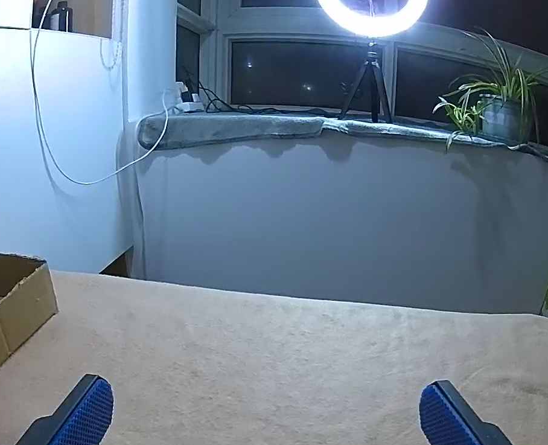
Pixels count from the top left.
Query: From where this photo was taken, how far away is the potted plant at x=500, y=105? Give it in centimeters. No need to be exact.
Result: 69 centimeters from the camera.
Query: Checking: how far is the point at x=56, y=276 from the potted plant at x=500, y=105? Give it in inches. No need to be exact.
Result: Approximately 36 inches.
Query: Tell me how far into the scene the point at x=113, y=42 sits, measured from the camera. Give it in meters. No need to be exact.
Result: The camera is 0.73 meters from the point at x=113, y=42.
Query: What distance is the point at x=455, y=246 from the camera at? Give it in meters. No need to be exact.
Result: Around 0.80 meters.
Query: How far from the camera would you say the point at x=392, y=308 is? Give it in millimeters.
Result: That's 419 millimeters.
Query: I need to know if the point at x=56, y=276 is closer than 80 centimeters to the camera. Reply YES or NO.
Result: YES
